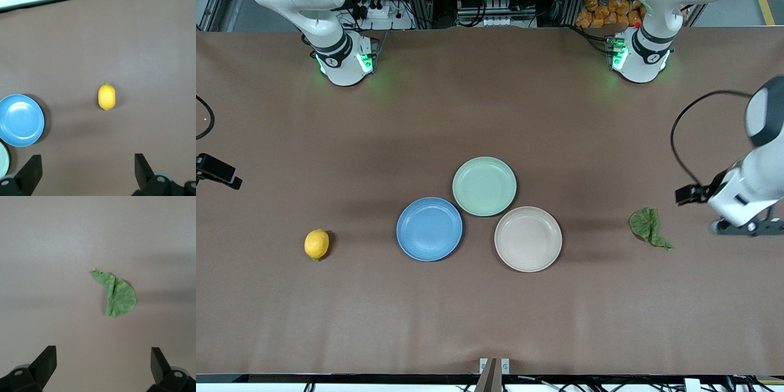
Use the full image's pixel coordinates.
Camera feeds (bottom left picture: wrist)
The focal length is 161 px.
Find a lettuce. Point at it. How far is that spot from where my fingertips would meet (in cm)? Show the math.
Where the fingertips would meet: at (103, 355), depth ≈ 16.4 cm
Lettuce: at (118, 296), depth ≈ 42.9 cm
Ahead = object depth - fingertip depth = 42.9 - 16.4 = 26.5 cm
Right of the fingertips ≈ 2.3 cm
Down from the fingertips ≈ -5.7 cm
Straight-line distance = √(ahead² + right² + down²) = √(26.5² + 2.3² + (-5.7)²) = 27.2 cm
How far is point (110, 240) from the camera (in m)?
0.398
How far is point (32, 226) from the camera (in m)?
0.399
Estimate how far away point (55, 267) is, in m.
0.422
